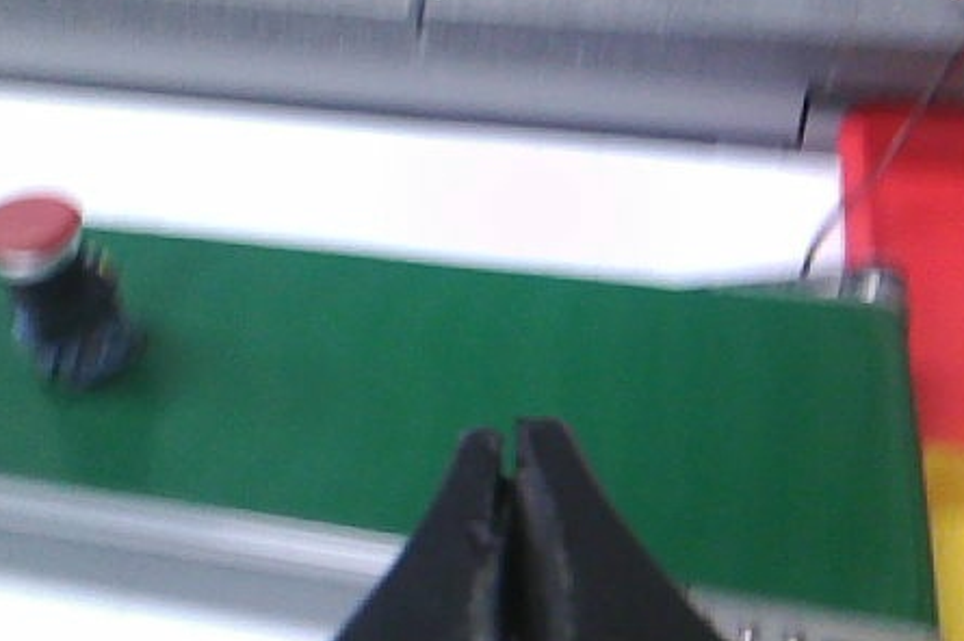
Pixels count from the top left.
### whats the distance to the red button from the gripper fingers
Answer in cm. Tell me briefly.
Distance from the fingertips to the red button: 33.6 centimetres.

